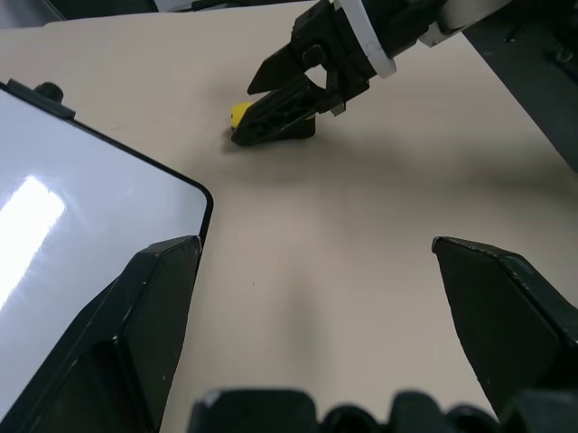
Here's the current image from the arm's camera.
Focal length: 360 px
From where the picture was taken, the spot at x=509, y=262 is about 7.2cm away.
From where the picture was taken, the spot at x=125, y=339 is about 5.9cm away.
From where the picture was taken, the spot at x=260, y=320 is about 19.6cm away.
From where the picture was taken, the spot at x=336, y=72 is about 23.6cm away.
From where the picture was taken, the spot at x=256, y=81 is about 27.4cm away.
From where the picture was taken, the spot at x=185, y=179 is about 22.4cm away.
